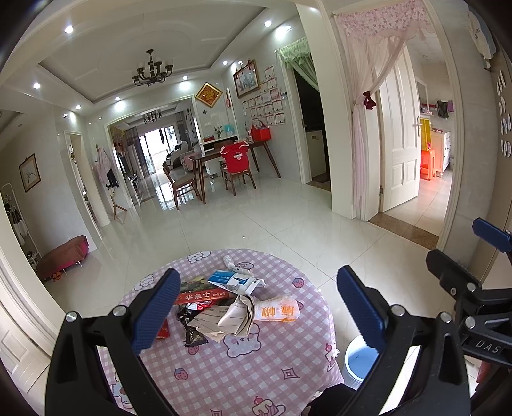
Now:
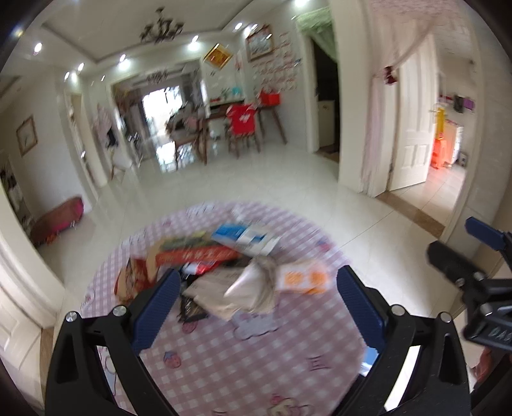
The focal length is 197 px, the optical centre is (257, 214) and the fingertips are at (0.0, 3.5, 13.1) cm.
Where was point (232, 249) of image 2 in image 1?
[224, 289]
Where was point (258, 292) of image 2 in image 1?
[241, 322]
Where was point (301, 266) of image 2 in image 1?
[274, 302]
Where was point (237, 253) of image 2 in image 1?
[228, 293]
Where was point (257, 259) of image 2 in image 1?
[242, 297]
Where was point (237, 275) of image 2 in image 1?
[227, 309]
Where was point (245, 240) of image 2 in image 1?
[234, 282]
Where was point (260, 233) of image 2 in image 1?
[244, 277]
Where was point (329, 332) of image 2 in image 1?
[298, 351]
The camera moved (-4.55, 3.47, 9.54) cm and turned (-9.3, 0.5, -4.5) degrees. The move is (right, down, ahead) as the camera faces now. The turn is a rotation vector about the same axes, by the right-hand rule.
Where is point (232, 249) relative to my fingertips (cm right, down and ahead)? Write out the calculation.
Same point in image 1: (224, 289)
Lens distortion: too large to triangulate
Depth ≈ 32.5 cm
Right of the camera = (x - centre x) × depth / focal length = (232 - 257) × 32.5 / 197 = -4.1 cm
Down from the camera = (y - centre y) × depth / focal length = (249 - 214) × 32.5 / 197 = 5.8 cm
Offset = (right, down, depth) - fingertips = (-4.1, 5.8, 32.5) - (0.0, 3.5, 13.1) = (-4.1, 2.3, 19.4) cm
Would closing now pinch that exact spot? no
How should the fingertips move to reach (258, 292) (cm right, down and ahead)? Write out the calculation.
Same point in image 1: (241, 322)
Lens distortion: too large to triangulate
Depth ≈ 24.2 cm
Right of the camera ≈ 0.1 cm
Down from the camera ≈ 10.1 cm
Offset = (right, down, depth) - fingertips = (0.1, 10.1, 24.2) - (0.0, 3.5, 13.1) = (0.1, 6.6, 11.1) cm
Would closing now pinch that exact spot? no
